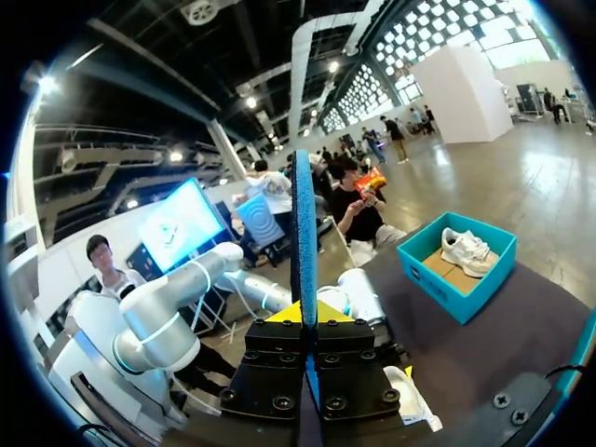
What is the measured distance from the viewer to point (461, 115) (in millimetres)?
3430

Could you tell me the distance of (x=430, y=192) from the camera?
2881 mm

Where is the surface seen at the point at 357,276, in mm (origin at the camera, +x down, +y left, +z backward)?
(146, -142, -584)

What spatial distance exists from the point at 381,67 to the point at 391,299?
805.8 cm

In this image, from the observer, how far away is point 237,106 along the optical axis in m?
5.451

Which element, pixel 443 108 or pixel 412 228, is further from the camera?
pixel 443 108

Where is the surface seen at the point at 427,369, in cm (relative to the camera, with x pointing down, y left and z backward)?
(37.8, -31.4, -35.5)

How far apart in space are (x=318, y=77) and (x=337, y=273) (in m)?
7.240

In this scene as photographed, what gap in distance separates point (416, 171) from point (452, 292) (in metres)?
4.458

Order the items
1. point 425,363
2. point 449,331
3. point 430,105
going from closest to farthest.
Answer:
point 425,363 < point 449,331 < point 430,105

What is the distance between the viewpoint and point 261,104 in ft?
20.081

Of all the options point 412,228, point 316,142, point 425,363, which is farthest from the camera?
point 316,142

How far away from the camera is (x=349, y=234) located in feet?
5.197

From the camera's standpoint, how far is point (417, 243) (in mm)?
703

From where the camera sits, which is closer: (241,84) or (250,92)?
(241,84)

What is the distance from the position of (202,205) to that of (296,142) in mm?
6047

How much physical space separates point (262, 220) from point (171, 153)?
492.2 cm

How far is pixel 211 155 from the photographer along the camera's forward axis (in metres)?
6.439

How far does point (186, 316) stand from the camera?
2290mm

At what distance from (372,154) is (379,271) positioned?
6.298 m

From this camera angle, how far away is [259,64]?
4.087 meters

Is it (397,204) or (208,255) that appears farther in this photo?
(397,204)

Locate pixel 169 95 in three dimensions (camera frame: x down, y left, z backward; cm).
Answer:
(-342.2, 364.4, -312.3)
